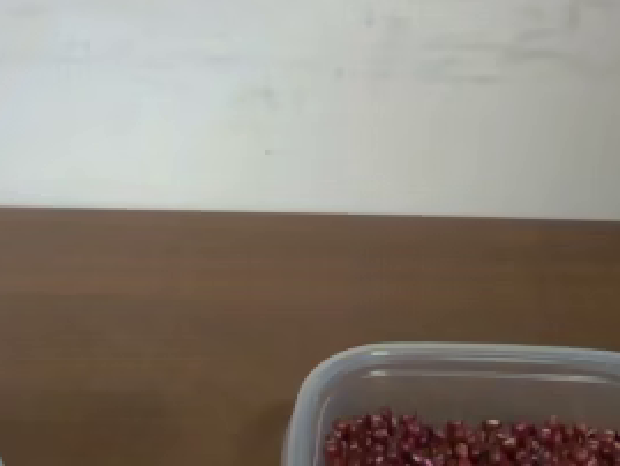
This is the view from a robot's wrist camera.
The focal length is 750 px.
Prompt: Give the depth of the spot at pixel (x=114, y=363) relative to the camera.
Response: around 43.9 centimetres

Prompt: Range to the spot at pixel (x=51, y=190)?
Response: around 64.7 centimetres

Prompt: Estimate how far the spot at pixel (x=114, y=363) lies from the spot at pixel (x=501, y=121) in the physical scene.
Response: around 34.5 centimetres

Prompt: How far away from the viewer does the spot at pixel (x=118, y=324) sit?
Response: around 47.7 centimetres

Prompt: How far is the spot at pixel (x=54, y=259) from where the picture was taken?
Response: around 56.2 centimetres

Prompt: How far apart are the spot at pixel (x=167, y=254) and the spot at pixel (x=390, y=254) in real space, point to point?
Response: around 16.8 centimetres

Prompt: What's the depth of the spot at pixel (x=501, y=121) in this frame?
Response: around 58.8 centimetres

